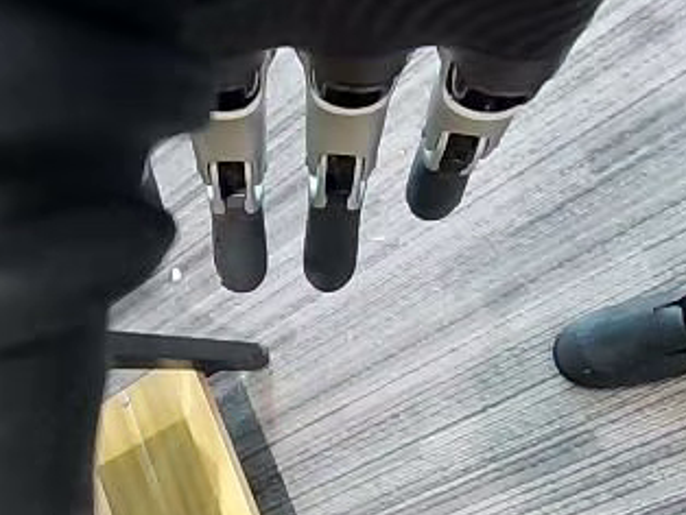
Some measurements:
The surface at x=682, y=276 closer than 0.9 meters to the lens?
yes
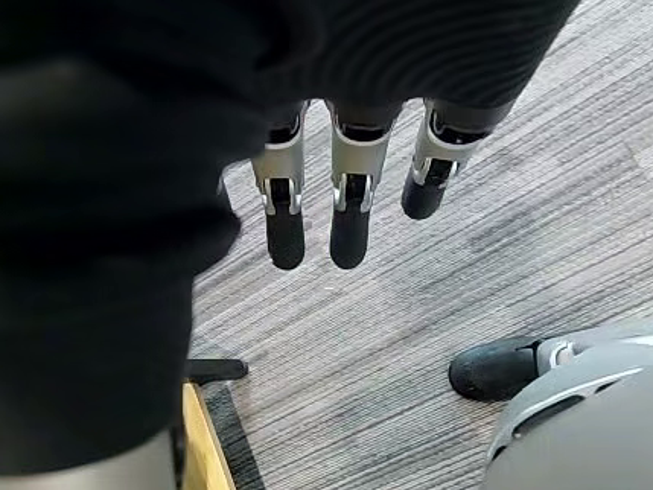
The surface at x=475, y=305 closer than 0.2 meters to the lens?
no
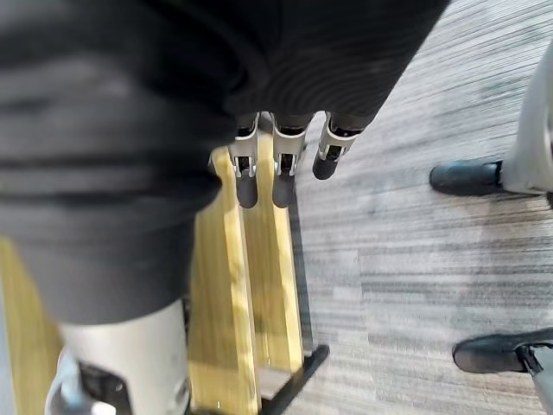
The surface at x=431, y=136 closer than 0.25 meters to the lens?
no
